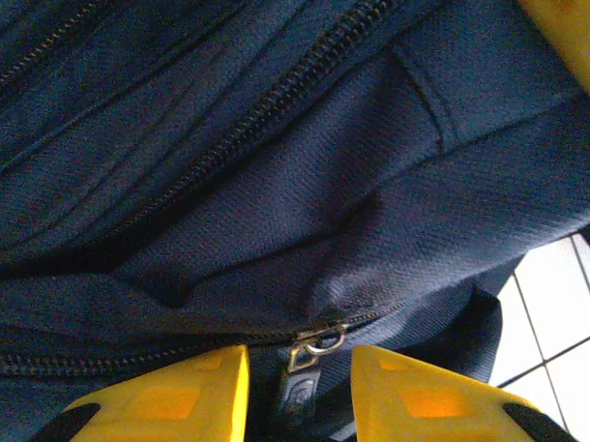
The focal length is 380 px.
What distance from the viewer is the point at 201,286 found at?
0.078 meters

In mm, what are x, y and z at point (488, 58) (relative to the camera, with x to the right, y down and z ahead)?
(35, -29, 69)

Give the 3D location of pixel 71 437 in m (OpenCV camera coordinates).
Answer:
(-0.032, 0.031, 0.054)

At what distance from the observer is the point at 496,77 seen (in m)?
0.068

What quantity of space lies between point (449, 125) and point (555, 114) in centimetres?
2.0

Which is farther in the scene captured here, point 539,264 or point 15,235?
point 539,264

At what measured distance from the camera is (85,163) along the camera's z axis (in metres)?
0.073

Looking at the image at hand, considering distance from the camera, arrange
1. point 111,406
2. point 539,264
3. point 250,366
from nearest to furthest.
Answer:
1. point 111,406
2. point 250,366
3. point 539,264

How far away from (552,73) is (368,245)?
44 mm

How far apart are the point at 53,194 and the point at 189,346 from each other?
0.042 metres

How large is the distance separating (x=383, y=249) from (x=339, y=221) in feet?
0.035

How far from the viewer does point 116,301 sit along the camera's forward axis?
79 mm

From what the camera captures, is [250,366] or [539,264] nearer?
[250,366]

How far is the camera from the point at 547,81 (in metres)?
0.067

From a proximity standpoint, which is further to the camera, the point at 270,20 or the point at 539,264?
the point at 539,264

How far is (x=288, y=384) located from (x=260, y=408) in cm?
1.2

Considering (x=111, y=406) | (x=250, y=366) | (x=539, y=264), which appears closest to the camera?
(x=111, y=406)

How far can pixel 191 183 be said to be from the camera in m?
0.076

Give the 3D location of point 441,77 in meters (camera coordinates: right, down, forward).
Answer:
(0.026, -0.026, 0.069)

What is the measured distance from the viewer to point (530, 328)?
13.54 inches

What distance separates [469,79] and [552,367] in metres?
0.376

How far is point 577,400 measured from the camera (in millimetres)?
347

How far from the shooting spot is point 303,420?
10.3 centimetres
